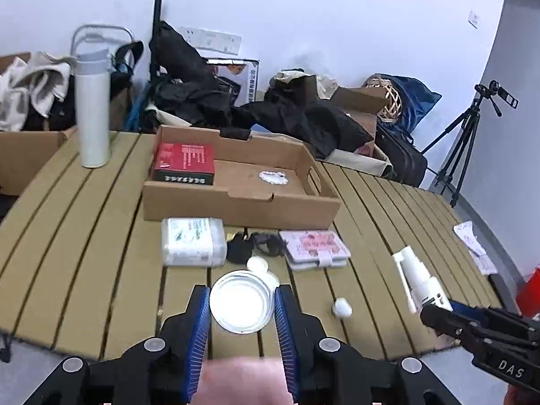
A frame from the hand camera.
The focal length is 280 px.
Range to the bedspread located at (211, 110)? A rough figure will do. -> I can't spot any bedspread.
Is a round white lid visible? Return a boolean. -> True
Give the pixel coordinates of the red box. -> (184, 160)
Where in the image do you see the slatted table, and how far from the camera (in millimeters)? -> (73, 259), 319 millimetres
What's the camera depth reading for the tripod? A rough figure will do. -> 976 millimetres
